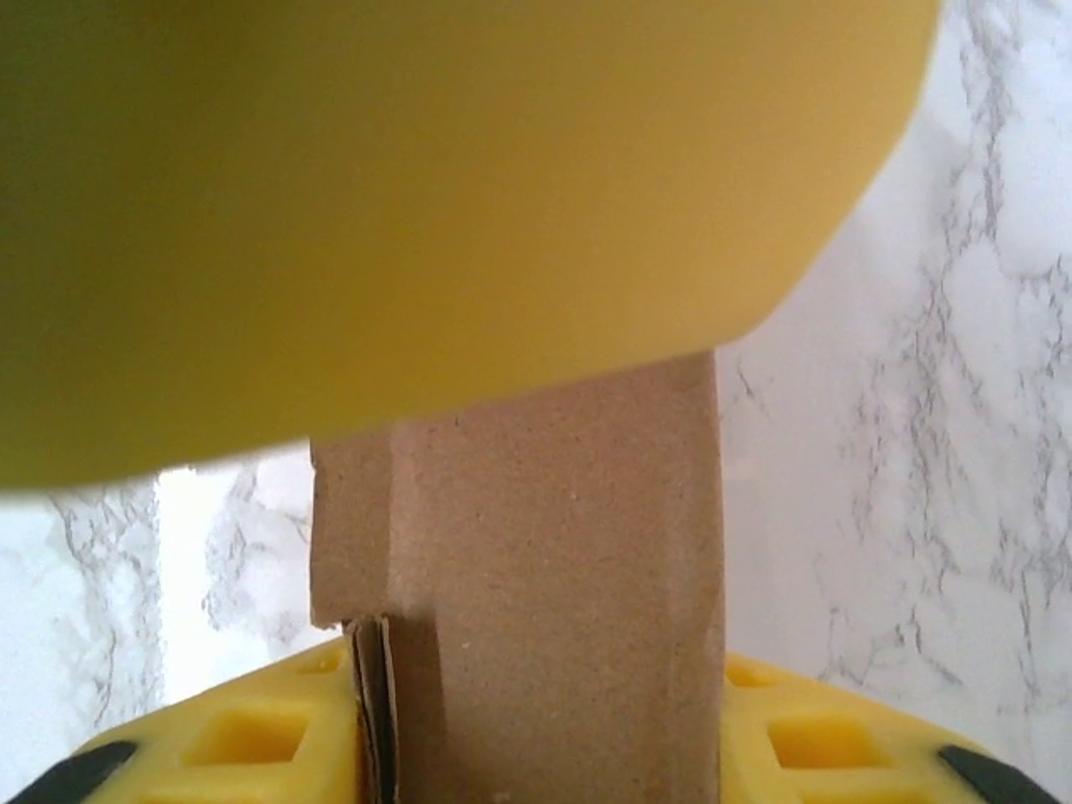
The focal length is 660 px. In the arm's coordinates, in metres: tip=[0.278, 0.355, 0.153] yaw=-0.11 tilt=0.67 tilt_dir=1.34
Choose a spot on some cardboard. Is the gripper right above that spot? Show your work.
Cardboard: at (520, 652)
Going straight down, the gripper lands at: (539, 661)
Offset right in the picture ≈ -0.003 m
Offset up in the picture ≈ 0.004 m
Picture right, in the arm's axes = (cos(yaw), sin(yaw)) = (cos(-0.11), sin(-0.11)) = (0.994, -0.110)
Picture up, in the arm's axes = (-sin(yaw), cos(yaw)) = (0.110, 0.994)
Move = offset right × picture right + offset up × picture up = -0.003 × (0.994, -0.110) + 0.004 × (0.110, 0.994) = (-0.003, 0.004) m
Target = tip + move = (0.278, 0.355) + (-0.003, 0.004) = (0.275, 0.359) m
Distance to move = √((-0.003)² + 0.004²) = 0.005 m
Lined up (within 0.02 m)? 0.005 < 0.02, so yes
